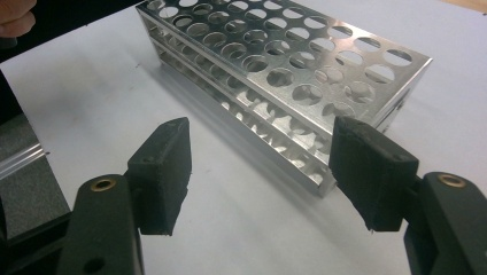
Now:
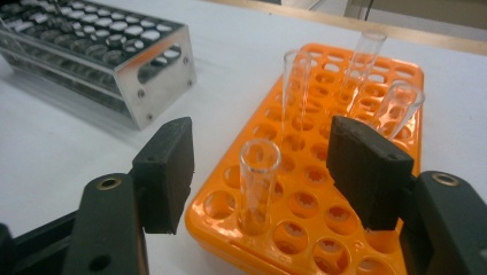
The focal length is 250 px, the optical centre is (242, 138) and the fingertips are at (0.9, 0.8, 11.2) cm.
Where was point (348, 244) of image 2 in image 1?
out of view
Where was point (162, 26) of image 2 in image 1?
[395, 58]
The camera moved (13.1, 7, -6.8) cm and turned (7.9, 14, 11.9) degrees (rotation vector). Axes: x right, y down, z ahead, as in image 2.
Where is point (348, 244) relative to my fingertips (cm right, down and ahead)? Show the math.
Same point in image 1: out of view, so can't triangulate
Estimated depth: about 13.1 cm
Right of the camera = (x - centre x) * depth / focal length = (348 - 242) * 13.1 / 250 = 5.6 cm
Down from the camera = (y - centre y) * depth / focal length = (244 - 138) * 13.1 / 250 = 5.6 cm
Offset = (right, down, depth) - fingertips = (5.6, 5.6, 13.1) - (0.9, 0.8, 11.2) = (4.7, 4.8, 1.9) cm
Would the fingertips close on that exact spot? no
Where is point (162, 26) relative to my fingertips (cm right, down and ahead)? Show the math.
Same point in image 1: (395, 58)
Lens distortion: small
With the camera's turn undone = (395, 58) rotated by (-7.9, -14, -11.9) degrees = (304, 81)
Disparity in x = 304 - 162 = 142 px
Pixels from centre = 304 - 242 = 62 px
Depth = (focal length * move right - pixels from centre * move ahead) / disparity = (250 * 13.1 - 62 * (-6.8)) / 142 = (3275 - (-421.6)) / 142 = 3696.6 / 142 = 26.0 cm
Right of the camera = (x - centre x) * depth / focal length = (162 - 242) * 26.0 / 250 = -8.3 cm
Down from the camera = (y - centre y) * depth / focal length = (26 - 138) * 26.0 / 250 = -11.6 cm
Offset = (right, down, depth) - fingertips = (-8.3, -11.6, 26.0) - (0.9, 0.8, 11.2) = (-9.2, -12.4, 14.8) cm
Would the fingertips close on that exact spot? no
